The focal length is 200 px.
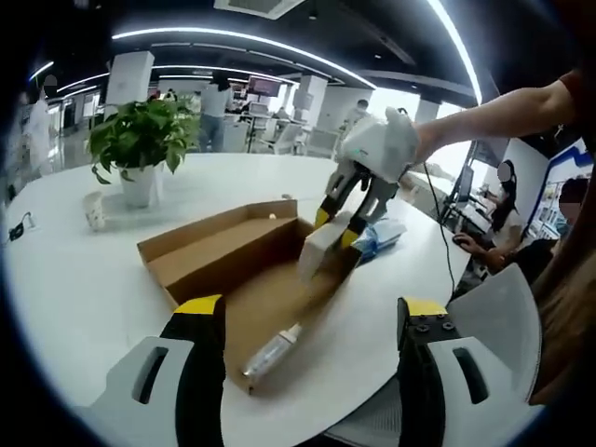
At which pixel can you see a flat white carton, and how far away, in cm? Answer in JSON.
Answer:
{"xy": [319, 250], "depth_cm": 23.6}

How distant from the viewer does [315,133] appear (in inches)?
110.70

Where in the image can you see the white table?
[84,307]

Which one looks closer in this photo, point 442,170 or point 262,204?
point 262,204

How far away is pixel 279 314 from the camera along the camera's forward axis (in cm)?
29.1

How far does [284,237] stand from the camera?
0.388 meters

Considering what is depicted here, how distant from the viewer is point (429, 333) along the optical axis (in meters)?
0.065

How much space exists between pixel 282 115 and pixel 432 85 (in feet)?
12.593

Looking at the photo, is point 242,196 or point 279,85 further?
point 279,85

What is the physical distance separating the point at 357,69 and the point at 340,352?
6042 millimetres

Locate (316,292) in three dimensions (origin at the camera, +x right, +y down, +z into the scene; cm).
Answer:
(1.8, 14.1, 34.7)

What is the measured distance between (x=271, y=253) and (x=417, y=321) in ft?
1.048

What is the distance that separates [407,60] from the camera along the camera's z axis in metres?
3.079

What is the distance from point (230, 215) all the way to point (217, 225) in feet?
0.141

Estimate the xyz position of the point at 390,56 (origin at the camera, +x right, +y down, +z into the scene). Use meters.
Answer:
(2.088, -3.980, 3.353)

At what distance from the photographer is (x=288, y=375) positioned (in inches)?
8.05

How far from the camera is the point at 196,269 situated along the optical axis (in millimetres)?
224

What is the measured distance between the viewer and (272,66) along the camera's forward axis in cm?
496.8

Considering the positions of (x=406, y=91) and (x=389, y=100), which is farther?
(x=389, y=100)
